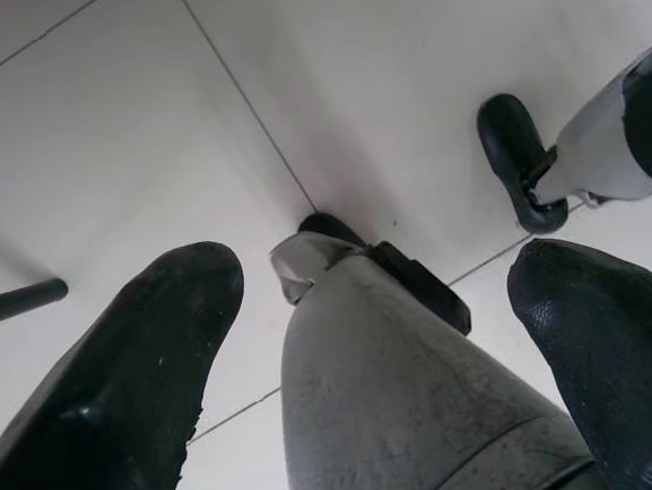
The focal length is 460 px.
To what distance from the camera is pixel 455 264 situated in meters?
0.589

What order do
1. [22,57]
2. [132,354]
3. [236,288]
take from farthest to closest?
[22,57], [236,288], [132,354]

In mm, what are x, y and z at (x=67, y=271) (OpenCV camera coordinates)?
(-323, 32, 583)

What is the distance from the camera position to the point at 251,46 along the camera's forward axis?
55.7 centimetres

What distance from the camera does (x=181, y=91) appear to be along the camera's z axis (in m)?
0.562

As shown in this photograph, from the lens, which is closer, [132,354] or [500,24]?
[132,354]

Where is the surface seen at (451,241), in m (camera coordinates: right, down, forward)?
(0.161, -0.004, 0.585)

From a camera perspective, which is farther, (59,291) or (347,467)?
(59,291)

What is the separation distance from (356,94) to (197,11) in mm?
214

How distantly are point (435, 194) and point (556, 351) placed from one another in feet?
1.679

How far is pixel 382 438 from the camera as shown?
0.333 ft

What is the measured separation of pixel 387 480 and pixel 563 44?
61.8 cm

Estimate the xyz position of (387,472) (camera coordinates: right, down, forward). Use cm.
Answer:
(1.3, 4.7, 9.5)

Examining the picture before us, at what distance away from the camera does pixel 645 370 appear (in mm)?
62

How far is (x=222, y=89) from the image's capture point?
1.845 feet

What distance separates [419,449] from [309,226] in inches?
18.93

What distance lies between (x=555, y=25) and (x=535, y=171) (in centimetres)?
18.7

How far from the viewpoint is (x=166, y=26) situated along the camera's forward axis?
0.551m

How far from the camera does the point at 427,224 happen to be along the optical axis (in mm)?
583

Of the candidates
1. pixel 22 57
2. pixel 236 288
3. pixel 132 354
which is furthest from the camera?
pixel 22 57

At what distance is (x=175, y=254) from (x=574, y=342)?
75 millimetres

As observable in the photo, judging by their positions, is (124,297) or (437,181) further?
(437,181)

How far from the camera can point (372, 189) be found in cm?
57.7
